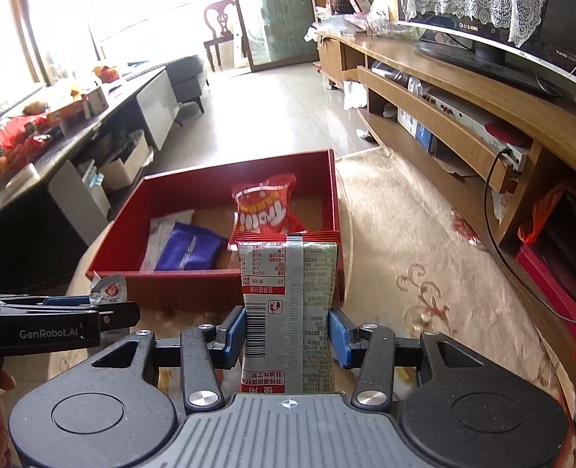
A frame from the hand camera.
At what distance from the camera does the spot at (351, 267) appear? Answer: 0.295 m
How far from the camera would you say the spot at (342, 104) is? Answer: 1.363 m
If you stretched a string from the spot at (184, 234) straight to the spot at (342, 104), how long would it be? Answer: 1.295 m
If I'm looking through this camera, how far away is the spot at (99, 171)? Answer: 0.770 m
Tell me the distance between the camera and the spot at (400, 101). Answer: 0.622 m
depth of the spot at (300, 202) Answer: 0.378 m
Which of these is closer to the viewer: the spot at (439, 267) or the spot at (184, 234)? Answer: the spot at (439, 267)
